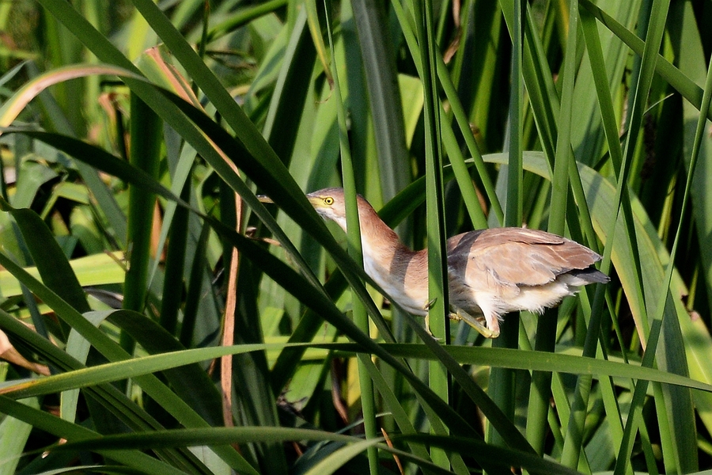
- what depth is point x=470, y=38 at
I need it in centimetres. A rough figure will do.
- 110 centimetres.
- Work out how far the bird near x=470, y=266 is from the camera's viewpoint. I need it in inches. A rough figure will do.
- 41 inches.
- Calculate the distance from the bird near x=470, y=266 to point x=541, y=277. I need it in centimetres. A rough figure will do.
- 8 centimetres.
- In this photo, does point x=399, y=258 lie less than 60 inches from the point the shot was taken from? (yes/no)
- Yes.
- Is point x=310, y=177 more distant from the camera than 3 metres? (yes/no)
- No.
